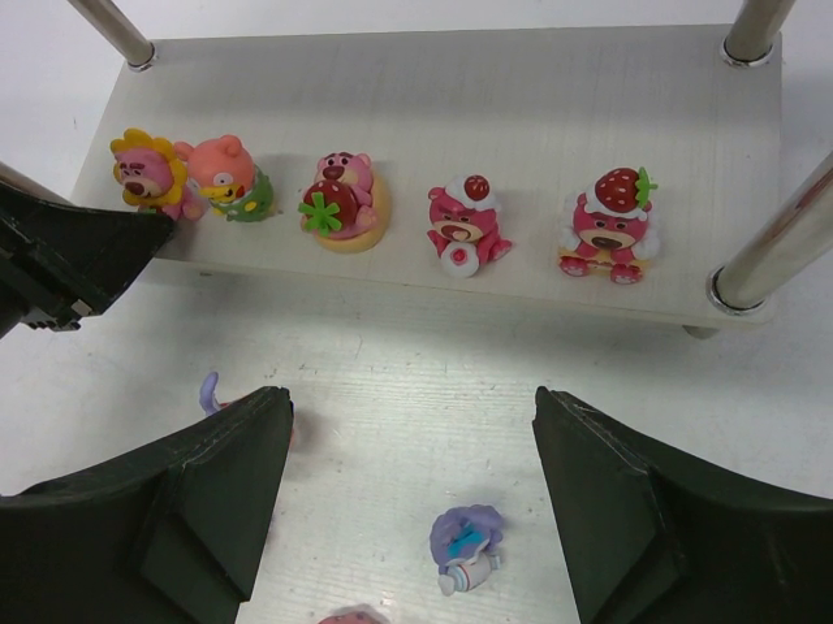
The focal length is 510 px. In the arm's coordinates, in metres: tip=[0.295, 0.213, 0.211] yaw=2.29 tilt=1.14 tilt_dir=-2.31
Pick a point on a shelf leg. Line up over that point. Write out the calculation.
Shelf leg: at (797, 237)
Where the gripper would land: (479, 416)
Error right in the picture ≈ 0.142 m
Error up in the picture ≈ 0.060 m
Picture right, in the arm's axes = (cos(yaw), sin(yaw)) = (cos(2.29), sin(2.29)) = (-0.659, 0.752)
Picture up, in the arm's axes = (-sin(yaw), cos(yaw)) = (-0.752, -0.659)
Move = error right · picture right + error up · picture up = 0.142 · (-0.659, 0.752) + 0.060 · (-0.752, -0.659) = (-0.139, 0.067) m
New position = tip + move = (0.295, 0.213) + (-0.139, 0.067) = (0.156, 0.280) m
Distance to move = √((-0.139)² + 0.067²) = 0.154 m
Lined up before moving (within 0.02 m)? 0.154 ≥ 0.02, so no
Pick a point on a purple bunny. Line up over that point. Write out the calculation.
Purple bunny: at (461, 532)
Where the gripper would land: (479, 416)
Error right in the picture ≈ -0.006 m
Error up in the picture ≈ -0.066 m
Picture right, in the arm's axes = (cos(yaw), sin(yaw)) = (cos(2.29), sin(2.29)) = (-0.659, 0.752)
Picture up, in the arm's axes = (-sin(yaw), cos(yaw)) = (-0.752, -0.659)
Move = error right · picture right + error up · picture up = -0.006 · (-0.659, 0.752) + (-0.066) · (-0.752, -0.659) = (0.054, 0.039) m
New position = tip + move = (0.295, 0.213) + (0.054, 0.039) = (0.349, 0.252) m
Distance to move = √(0.054² + 0.039²) = 0.067 m
Lined up before moving (within 0.02 m)? 0.067 ≥ 0.02, so no
